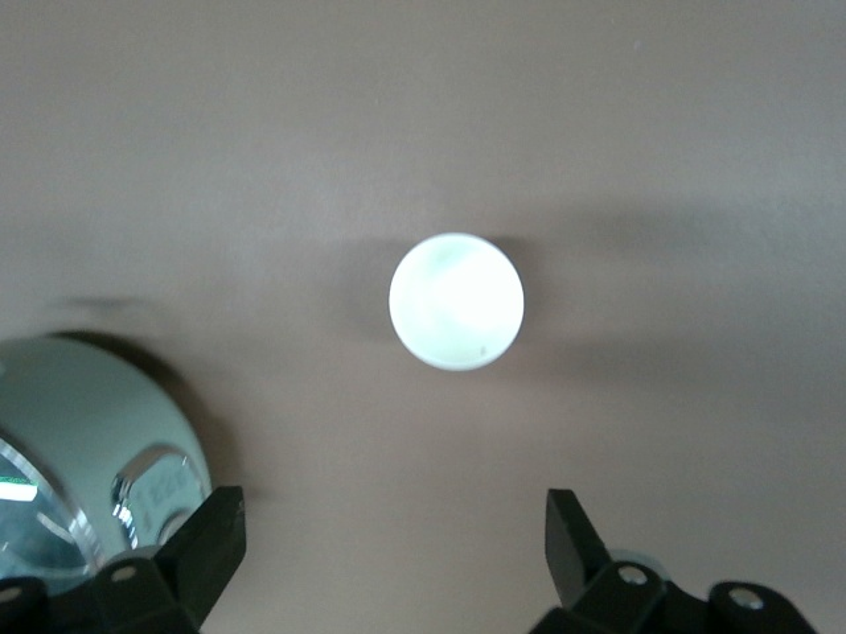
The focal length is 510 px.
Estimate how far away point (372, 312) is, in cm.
38.4
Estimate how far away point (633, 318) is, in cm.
36.6
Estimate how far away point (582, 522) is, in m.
0.129
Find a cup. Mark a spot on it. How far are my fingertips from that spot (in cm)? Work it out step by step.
Where the fingertips would meet: pixel (395, 516), depth ≈ 16.4 cm
Cup: pixel (456, 299), depth ≈ 34.2 cm
Ahead = object depth - fingertip depth = 34.2 - 16.4 = 17.8 cm
Right of the fingertips ≈ 3.0 cm
Down from the fingertips ≈ -7.8 cm
Total distance = sqrt(ahead^2 + right^2 + down^2) = sqrt(17.8^2 + 3.0^2 + (-7.8)^2) = 19.7 cm
